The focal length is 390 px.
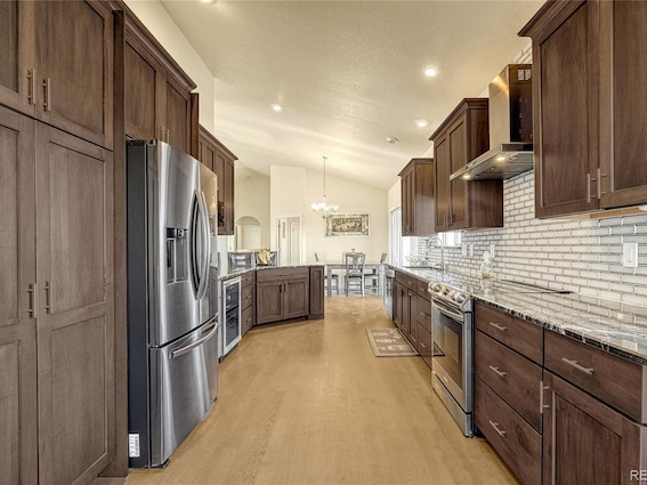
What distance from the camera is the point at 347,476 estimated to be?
2.12m

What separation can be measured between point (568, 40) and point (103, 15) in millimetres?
2316

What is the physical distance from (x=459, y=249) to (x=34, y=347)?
4.14 m

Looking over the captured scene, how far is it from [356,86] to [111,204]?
3.12 meters

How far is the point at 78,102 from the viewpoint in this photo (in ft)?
6.06

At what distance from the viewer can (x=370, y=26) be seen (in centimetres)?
316

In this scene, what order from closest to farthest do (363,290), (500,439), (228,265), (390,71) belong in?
(500,439) → (390,71) → (228,265) → (363,290)

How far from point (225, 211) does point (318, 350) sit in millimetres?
2036

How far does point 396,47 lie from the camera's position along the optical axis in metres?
3.35

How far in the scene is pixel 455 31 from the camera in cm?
293

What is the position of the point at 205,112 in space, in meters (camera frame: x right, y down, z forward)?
(-1.50, -1.66, 5.06)

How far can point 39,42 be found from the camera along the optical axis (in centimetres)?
159

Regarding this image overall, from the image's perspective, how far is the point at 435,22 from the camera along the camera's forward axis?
2879 millimetres

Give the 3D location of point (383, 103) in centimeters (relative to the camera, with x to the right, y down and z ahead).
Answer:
(73, -167, 466)

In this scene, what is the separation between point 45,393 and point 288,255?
9101mm

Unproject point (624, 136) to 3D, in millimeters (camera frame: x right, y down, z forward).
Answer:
(1177, -414, 1477)

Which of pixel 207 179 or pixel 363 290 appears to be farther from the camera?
pixel 363 290

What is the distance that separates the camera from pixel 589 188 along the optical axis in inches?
66.1

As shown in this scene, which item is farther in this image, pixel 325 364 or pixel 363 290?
pixel 363 290

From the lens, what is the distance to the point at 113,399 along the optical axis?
2125 mm

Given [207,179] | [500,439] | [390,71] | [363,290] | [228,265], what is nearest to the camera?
[500,439]

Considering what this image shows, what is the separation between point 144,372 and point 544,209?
2.40 metres

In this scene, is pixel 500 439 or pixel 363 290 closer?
pixel 500 439
